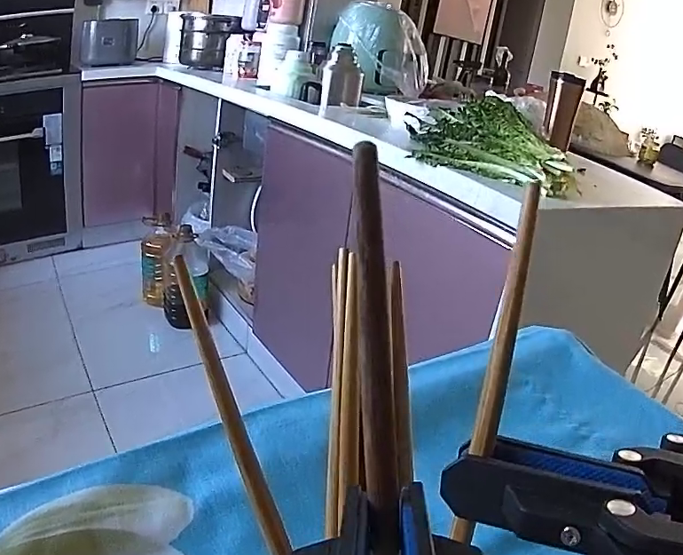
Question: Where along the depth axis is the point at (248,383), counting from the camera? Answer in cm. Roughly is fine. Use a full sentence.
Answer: From where the picture was taken, the point at (248,383) is about 161 cm away.

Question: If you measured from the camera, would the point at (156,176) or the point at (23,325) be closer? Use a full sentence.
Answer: Checking the point at (156,176) against the point at (23,325), the one with less depth is the point at (23,325).

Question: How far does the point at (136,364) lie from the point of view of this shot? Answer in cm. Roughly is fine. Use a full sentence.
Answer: The camera depth at the point at (136,364) is 163 cm.

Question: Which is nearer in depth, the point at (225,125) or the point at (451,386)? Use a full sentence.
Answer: Between the point at (225,125) and the point at (451,386), the one more in the foreground is the point at (451,386).

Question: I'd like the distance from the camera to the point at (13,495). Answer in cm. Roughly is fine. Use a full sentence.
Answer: The range from the camera to the point at (13,495) is 28 cm.

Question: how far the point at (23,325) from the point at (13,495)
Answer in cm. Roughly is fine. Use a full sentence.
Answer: As the crow flies, the point at (23,325) to the point at (13,495) is 171 cm.

